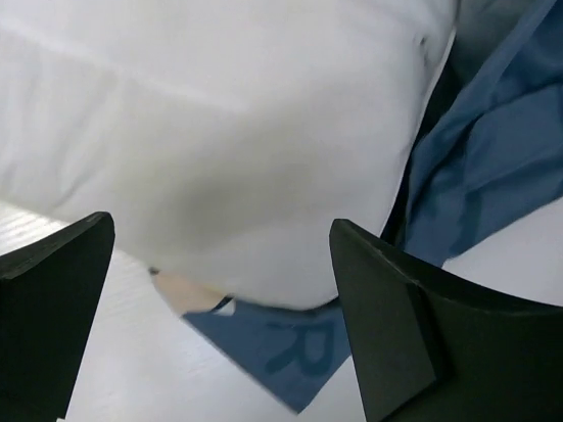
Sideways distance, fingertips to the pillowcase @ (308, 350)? right 6.1cm
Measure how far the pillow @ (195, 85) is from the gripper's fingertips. 9.2cm
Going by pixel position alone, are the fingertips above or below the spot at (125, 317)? above
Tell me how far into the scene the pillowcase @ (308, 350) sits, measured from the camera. 30.5cm
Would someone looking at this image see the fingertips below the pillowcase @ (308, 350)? no
